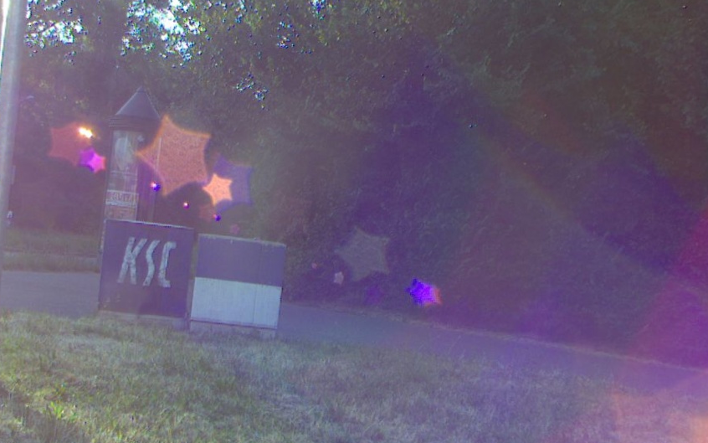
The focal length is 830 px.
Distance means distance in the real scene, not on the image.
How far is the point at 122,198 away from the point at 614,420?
18.6 m

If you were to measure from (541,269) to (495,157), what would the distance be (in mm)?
2241

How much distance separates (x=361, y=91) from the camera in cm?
1604

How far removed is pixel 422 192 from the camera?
651 inches

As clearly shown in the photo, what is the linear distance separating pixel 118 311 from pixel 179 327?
0.79 m

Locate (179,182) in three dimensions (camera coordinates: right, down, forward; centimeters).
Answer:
(-1368, -288, 6373)

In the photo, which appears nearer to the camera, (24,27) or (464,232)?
(24,27)

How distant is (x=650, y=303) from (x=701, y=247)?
49.8 inches

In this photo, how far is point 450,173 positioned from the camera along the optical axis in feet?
54.2

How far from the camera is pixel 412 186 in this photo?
16515 mm

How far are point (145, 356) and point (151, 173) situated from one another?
16917 millimetres

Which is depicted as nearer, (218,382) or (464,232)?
(218,382)

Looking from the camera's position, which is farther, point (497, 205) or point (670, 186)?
point (497, 205)

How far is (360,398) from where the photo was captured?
22.7 ft

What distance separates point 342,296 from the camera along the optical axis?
17.8m

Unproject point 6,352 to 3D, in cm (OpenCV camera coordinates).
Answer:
(-311, 113, 712)

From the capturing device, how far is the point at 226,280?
415 inches

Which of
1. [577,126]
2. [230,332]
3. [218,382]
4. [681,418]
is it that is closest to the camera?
[218,382]

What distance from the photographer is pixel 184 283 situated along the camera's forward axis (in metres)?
10.4

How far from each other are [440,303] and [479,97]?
14.4 feet

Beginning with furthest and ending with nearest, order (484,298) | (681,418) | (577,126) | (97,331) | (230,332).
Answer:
(484,298) → (577,126) → (230,332) → (97,331) → (681,418)

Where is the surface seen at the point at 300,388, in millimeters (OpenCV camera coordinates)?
(-466, 1373, 6978)

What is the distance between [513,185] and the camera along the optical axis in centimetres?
1559
